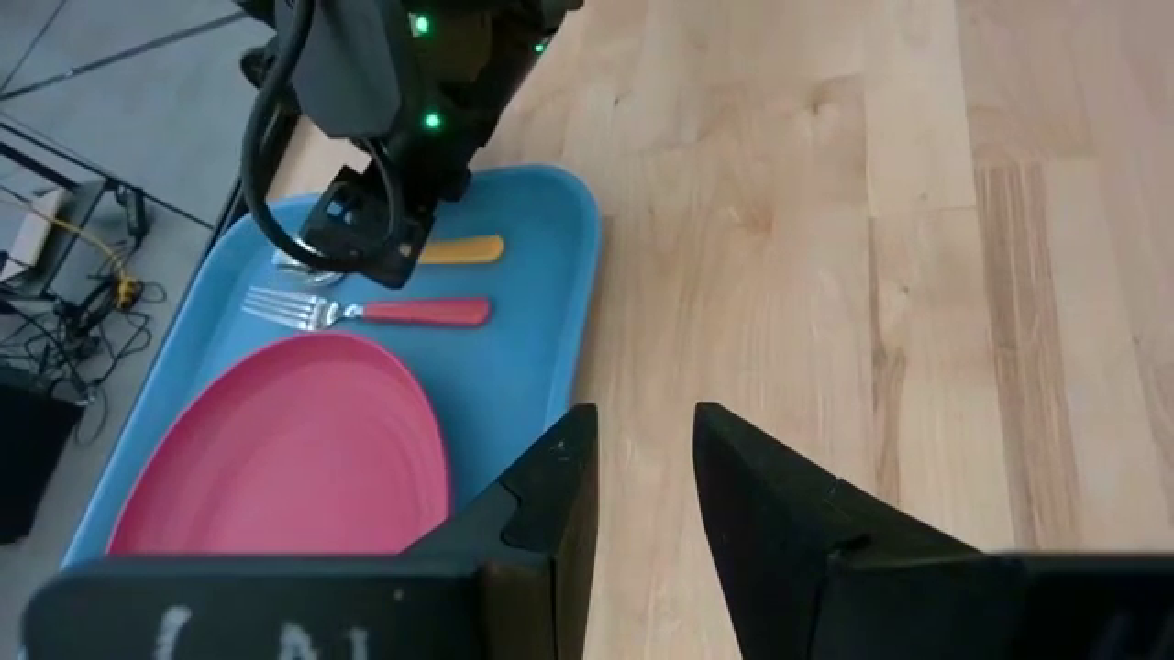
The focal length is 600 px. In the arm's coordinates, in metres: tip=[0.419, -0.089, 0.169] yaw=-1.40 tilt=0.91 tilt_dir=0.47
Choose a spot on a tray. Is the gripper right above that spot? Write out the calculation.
Tray: pixel (496, 369)
Where the gripper would land: (762, 565)
Offset right in the picture ≈ -0.135 m
Offset up in the picture ≈ 0.115 m
Picture right, in the arm's axes = (cos(yaw), sin(yaw)) = (cos(-1.40), sin(-1.40)) = (0.170, -0.985)
Picture up, in the arm's axes = (-sin(yaw), cos(yaw)) = (0.985, 0.170)
Move = offset right × picture right + offset up × picture up = -0.135 × (0.170, -0.985) + 0.115 × (0.985, 0.170) = (0.090, 0.153) m
New position = tip + move = (0.419, -0.089) + (0.090, 0.153) = (0.509, 0.064) m
Distance to move = √(0.090² + 0.153²) = 0.178 m
Lined up (within 0.02 m)? 0.178 ≥ 0.02, so no
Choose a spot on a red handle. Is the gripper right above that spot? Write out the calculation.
Red handle: pixel (446, 310)
Where the gripper would land: (762, 565)
Offset right in the picture ≈ -0.171 m
Offset up in the picture ≈ 0.158 m
Picture right, in the arm's axes = (cos(yaw), sin(yaw)) = (cos(-1.40), sin(-1.40)) = (0.170, -0.985)
Picture up, in the arm's axes = (-sin(yaw), cos(yaw)) = (0.985, 0.170)
Move = offset right × picture right + offset up × picture up = -0.171 × (0.170, -0.985) + 0.158 × (0.985, 0.170) = (0.127, 0.195) m
New position = tip + move = (0.419, -0.089) + (0.127, 0.195) = (0.546, 0.106) m
Distance to move = √(0.127² + 0.195²) = 0.233 m
Lined up (within 0.02 m)? 0.233 ≥ 0.02, so no
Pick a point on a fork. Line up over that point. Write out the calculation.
Fork: pixel (307, 312)
Where the gripper would land: (762, 565)
Offset right in the picture ≈ -0.300 m
Offset up in the picture ≈ 0.191 m
Picture right, in the arm's axes = (cos(yaw), sin(yaw)) = (cos(-1.40), sin(-1.40)) = (0.170, -0.985)
Picture up, in the arm's axes = (-sin(yaw), cos(yaw)) = (0.985, 0.170)
Move = offset right × picture right + offset up × picture up = -0.300 × (0.170, -0.985) + 0.191 × (0.985, 0.170) = (0.137, 0.328) m
New position = tip + move = (0.419, -0.089) + (0.137, 0.328) = (0.556, 0.239) m
Distance to move = √(0.137² + 0.328²) = 0.355 m
Lined up before moving (within 0.02 m)? 0.355 ≥ 0.02, so no
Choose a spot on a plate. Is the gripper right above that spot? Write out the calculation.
Plate: pixel (299, 464)
Where the gripper would land: (762, 565)
Offset right in the picture ≈ -0.273 m
Offset up in the picture ≈ 0.074 m
Picture right, in the arm's axes = (cos(yaw), sin(yaw)) = (cos(-1.40), sin(-1.40)) = (0.170, -0.985)
Picture up, in the arm's axes = (-sin(yaw), cos(yaw)) = (0.985, 0.170)
Move = offset right × picture right + offset up × picture up = -0.273 × (0.170, -0.985) + 0.074 × (0.985, 0.170) = (0.026, 0.281) m
New position = tip + move = (0.419, -0.089) + (0.026, 0.281) = (0.445, 0.192) m
Distance to move = √(0.026² + 0.281²) = 0.282 m
Lined up (within 0.02 m)? 0.282 ≥ 0.02, so no
